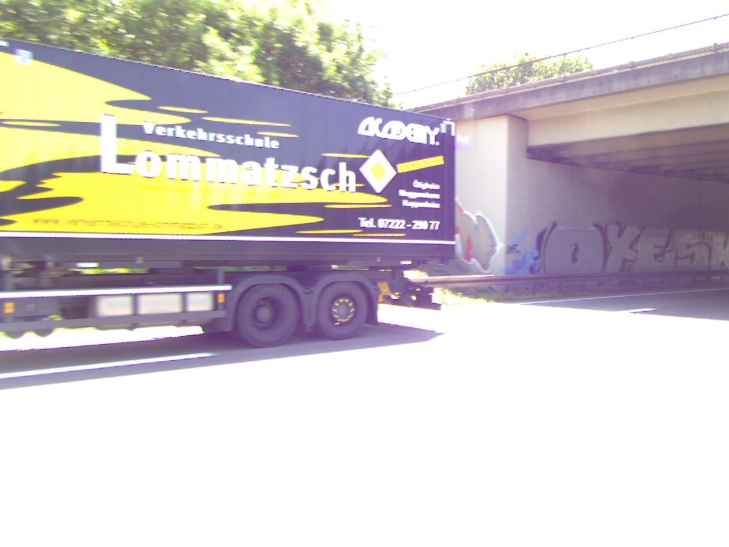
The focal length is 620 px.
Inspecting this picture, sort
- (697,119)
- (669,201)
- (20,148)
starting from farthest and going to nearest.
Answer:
1. (669,201)
2. (697,119)
3. (20,148)

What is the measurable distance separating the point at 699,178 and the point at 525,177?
1257 cm

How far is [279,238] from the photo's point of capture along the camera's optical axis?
9973mm

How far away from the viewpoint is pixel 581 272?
21.0 metres

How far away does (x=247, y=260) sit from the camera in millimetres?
10065

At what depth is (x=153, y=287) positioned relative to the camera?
9.04m

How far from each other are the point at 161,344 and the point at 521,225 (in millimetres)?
15043

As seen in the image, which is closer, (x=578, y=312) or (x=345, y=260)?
(x=345, y=260)

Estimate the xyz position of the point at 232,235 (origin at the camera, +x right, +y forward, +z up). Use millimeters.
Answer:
(-1922, 9586, 553)

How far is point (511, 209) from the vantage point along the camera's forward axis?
71.7 ft

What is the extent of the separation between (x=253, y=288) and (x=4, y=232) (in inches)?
126

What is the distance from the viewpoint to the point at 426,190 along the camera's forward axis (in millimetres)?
11338

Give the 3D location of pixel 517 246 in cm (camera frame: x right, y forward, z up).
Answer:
(557, 2217, 94)

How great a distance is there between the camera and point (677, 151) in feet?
76.4

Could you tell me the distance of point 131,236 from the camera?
889 centimetres

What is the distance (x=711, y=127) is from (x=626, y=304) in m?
7.60

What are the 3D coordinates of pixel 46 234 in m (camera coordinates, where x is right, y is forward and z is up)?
(-3.92, 8.37, 0.47)

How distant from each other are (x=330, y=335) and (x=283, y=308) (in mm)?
1289

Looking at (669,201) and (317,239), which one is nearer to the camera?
(317,239)

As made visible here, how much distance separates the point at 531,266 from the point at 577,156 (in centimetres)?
627

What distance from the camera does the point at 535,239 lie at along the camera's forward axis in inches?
890

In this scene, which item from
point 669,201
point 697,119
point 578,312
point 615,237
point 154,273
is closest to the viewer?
point 154,273

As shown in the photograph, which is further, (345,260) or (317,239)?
(345,260)
